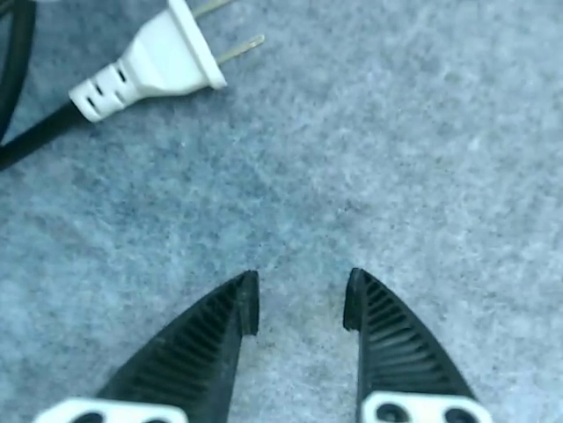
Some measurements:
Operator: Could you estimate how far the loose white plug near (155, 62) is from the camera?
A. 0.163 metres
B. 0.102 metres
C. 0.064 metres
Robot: B. 0.102 metres
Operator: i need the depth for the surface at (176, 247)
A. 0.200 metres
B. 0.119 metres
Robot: B. 0.119 metres
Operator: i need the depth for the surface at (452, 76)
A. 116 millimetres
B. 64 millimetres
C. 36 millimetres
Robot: A. 116 millimetres
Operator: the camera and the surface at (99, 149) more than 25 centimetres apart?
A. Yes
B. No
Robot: B. No
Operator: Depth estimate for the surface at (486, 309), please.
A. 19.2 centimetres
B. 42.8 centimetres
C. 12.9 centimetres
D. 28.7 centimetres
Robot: C. 12.9 centimetres
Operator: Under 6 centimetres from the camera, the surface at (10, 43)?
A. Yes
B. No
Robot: B. No
